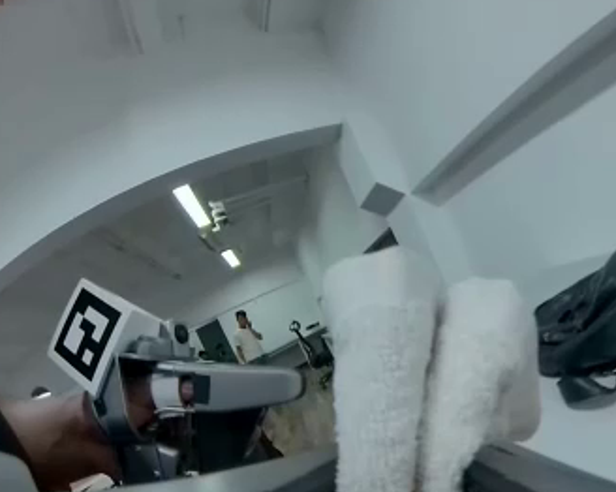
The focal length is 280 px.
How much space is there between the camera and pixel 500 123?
1.065 meters

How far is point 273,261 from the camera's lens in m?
6.211

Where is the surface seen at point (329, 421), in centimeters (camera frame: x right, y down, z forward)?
(12.6, 177.5, 258.1)

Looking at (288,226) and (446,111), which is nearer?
(446,111)

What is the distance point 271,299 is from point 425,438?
5919 mm

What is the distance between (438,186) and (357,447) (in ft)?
5.980

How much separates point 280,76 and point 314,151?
4.635ft

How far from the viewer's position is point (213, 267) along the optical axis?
620.5 cm

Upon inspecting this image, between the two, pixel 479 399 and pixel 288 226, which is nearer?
pixel 479 399

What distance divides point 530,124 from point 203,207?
3.619 metres

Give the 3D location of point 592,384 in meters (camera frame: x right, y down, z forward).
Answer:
(0.331, 0.158, 0.195)

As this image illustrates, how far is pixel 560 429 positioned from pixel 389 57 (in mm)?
1846

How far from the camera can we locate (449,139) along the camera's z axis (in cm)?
125.1

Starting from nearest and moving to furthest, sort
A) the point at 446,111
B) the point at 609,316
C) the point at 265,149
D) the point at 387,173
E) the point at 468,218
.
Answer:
the point at 609,316
the point at 446,111
the point at 468,218
the point at 387,173
the point at 265,149

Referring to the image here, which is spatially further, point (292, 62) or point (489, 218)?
point (292, 62)

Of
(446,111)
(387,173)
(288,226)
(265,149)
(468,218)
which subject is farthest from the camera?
(288,226)

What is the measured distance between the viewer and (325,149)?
3.039 meters

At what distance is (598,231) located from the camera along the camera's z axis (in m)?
0.724

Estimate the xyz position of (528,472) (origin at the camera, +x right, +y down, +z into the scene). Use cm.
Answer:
(5.7, 6.3, 4.6)

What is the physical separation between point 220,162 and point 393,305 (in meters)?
2.025

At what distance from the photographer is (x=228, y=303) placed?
6017mm

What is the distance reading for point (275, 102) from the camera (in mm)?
1948

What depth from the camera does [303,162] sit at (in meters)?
3.951
